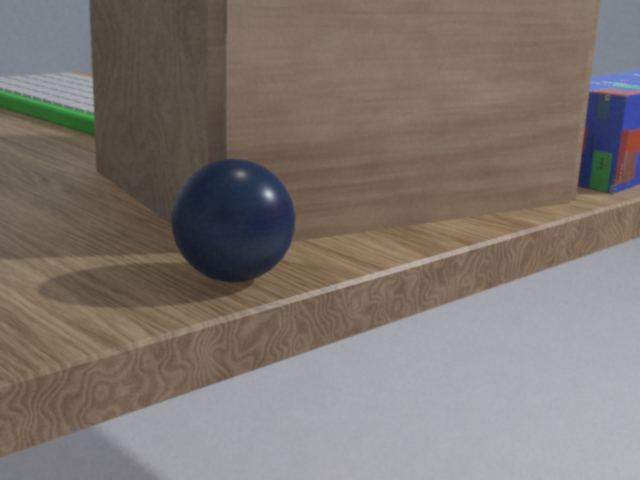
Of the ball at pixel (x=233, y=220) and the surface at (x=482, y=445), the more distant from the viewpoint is the surface at (x=482, y=445).
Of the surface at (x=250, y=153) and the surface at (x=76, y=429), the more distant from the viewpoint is the surface at (x=250, y=153).
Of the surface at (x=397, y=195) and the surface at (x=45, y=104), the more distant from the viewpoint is the surface at (x=45, y=104).
